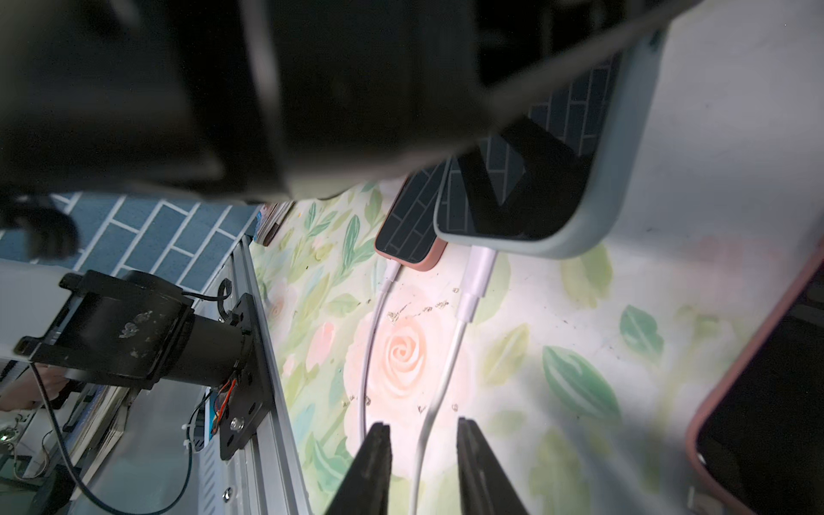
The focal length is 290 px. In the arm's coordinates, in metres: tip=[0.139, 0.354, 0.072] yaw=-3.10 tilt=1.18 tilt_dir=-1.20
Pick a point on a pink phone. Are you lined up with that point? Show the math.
Pink phone: at (756, 426)
Spot straight below the gripper: (498, 447)
Offset right in the image ≈ 0.087 m
Offset up in the image ≈ 0.001 m
Image right, in the arm's axes = (cos(yaw), sin(yaw)) = (cos(-3.10), sin(-3.10)) = (-0.999, -0.042)
Image up, in the arm's axes = (-sin(yaw), cos(yaw)) = (0.042, -0.999)
Move = offset right * image right + offset up * image up = 0.087 * (-0.999, -0.042) + 0.001 * (0.042, -0.999) = (-0.087, -0.005) m
New position = tip + move = (0.139, 0.354) + (-0.087, -0.005) = (0.052, 0.349) m
Length of the move = sqrt((-0.087)^2 + (-0.005)^2) = 0.087 m
Lined up (within 0.02 m)? 0.087 >= 0.02, so no
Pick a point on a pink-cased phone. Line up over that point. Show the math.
Pink-cased phone: at (710, 403)
Spot straight below the gripper: (498, 447)
Offset right in the image ≈ 0.079 m
Offset up in the image ≈ 0.009 m
Image right, in the arm's axes = (cos(yaw), sin(yaw)) = (cos(-3.10), sin(-3.10)) = (-0.999, -0.042)
Image up, in the arm's axes = (-sin(yaw), cos(yaw)) = (0.042, -0.999)
Move = offset right * image right + offset up * image up = 0.079 * (-0.999, -0.042) + 0.009 * (0.042, -0.999) = (-0.079, -0.012) m
New position = tip + move = (0.139, 0.354) + (-0.079, -0.012) = (0.060, 0.342) m
Length of the move = sqrt((-0.079)^2 + (-0.012)^2) = 0.080 m
Lined up to begin with (within 0.02 m)? 0.080 >= 0.02, so no
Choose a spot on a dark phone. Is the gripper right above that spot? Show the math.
Dark phone: at (407, 242)
Spot straight below the gripper: (498, 447)
Offset right in the image ≈ -0.046 m
Offset up in the image ≈ 0.127 m
Image right, in the arm's axes = (cos(yaw), sin(yaw)) = (cos(-3.10), sin(-3.10)) = (-0.999, -0.042)
Image up, in the arm's axes = (-sin(yaw), cos(yaw)) = (0.042, -0.999)
Move = offset right * image right + offset up * image up = -0.046 * (-0.999, -0.042) + 0.127 * (0.042, -0.999) = (0.051, -0.125) m
New position = tip + move = (0.139, 0.354) + (0.051, -0.125) = (0.190, 0.229) m
Length of the move = sqrt(0.051^2 + (-0.125)^2) = 0.135 m
Lined up (within 0.02 m)? 0.135 >= 0.02, so no
